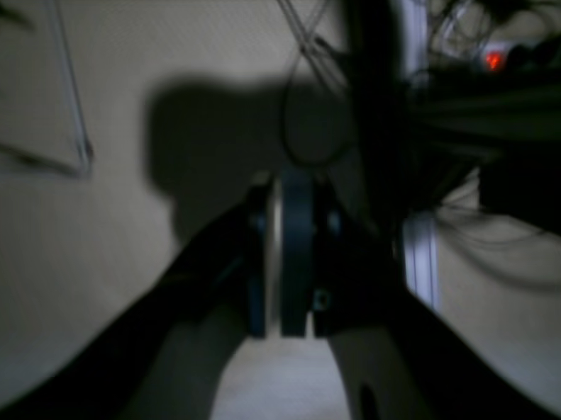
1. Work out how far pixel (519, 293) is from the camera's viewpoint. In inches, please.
12.3 inches
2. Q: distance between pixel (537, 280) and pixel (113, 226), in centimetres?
34.8 centimetres
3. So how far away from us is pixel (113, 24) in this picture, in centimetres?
28.2 centimetres
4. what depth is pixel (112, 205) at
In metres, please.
0.306 metres
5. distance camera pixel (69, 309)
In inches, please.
12.6 inches
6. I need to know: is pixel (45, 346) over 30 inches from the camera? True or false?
false
